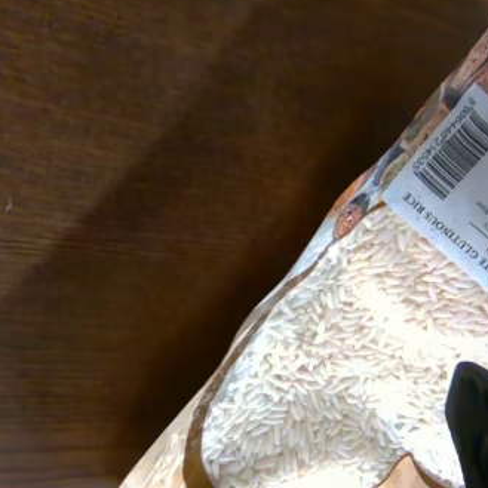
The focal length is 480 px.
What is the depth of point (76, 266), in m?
0.13
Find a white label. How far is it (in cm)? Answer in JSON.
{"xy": [473, 192], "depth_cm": 13.1}
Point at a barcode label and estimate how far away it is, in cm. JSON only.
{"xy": [473, 138], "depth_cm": 12.7}
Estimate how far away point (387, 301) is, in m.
0.14
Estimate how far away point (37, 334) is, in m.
0.14
